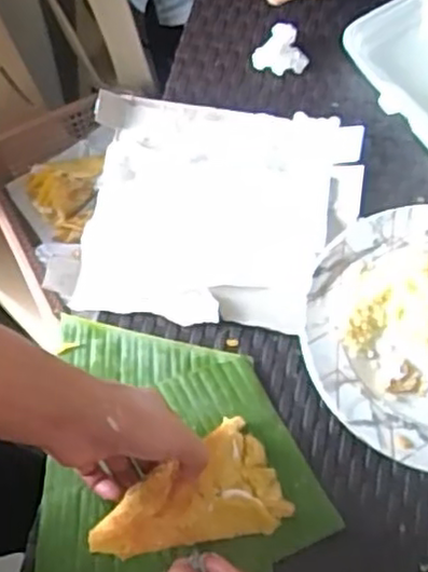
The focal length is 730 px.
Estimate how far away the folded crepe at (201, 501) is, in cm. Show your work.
Edge pixels: (90, 552), (253, 434)
Actual size ~ 14.0 cm
Size in pixels = sqrt((253 - 90)**2 + (552 - 434)**2) = 201 px
Distance = focal length * actual size / size in pixels = 730 * 14.0 / 201 = 50.8 cm
